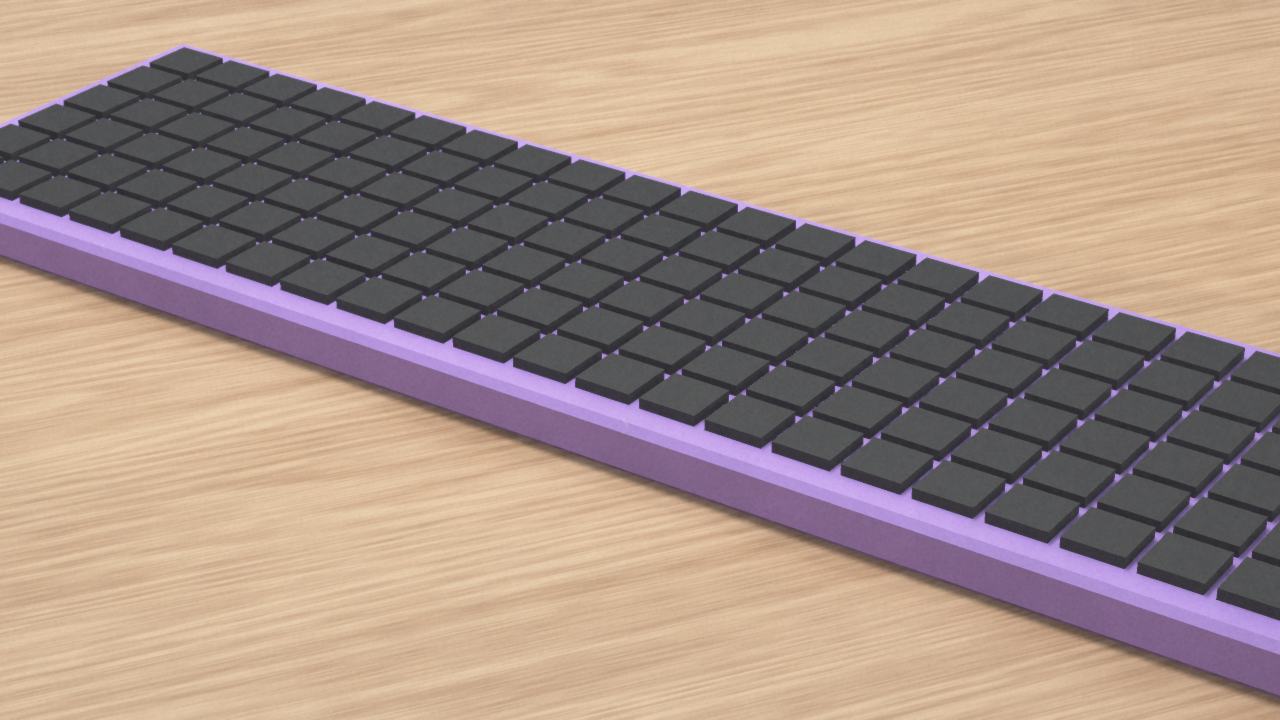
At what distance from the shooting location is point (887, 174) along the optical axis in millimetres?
861

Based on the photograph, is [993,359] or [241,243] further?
[241,243]

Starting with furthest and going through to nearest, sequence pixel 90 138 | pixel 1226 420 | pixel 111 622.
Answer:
pixel 90 138 > pixel 1226 420 > pixel 111 622

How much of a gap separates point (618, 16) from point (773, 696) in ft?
1.348

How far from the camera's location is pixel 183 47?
900 mm

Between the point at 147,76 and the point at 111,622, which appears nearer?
the point at 111,622

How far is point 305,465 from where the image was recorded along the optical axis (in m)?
0.700

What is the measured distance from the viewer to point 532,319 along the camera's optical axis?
0.734 meters

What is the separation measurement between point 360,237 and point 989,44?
274mm

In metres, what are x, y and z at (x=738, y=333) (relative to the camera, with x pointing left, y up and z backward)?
(-0.025, 0.007, -0.729)

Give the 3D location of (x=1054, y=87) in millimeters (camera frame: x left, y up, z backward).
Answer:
(-134, 88, -924)

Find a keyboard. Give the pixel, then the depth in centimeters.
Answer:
(687, 342), 72.4 centimeters

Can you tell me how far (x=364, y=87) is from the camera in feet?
3.008

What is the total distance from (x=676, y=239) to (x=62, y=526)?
0.636 feet

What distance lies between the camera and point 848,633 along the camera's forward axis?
636 mm

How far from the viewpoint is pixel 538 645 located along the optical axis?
630mm

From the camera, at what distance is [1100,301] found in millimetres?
786

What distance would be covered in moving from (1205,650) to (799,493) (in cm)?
10.3
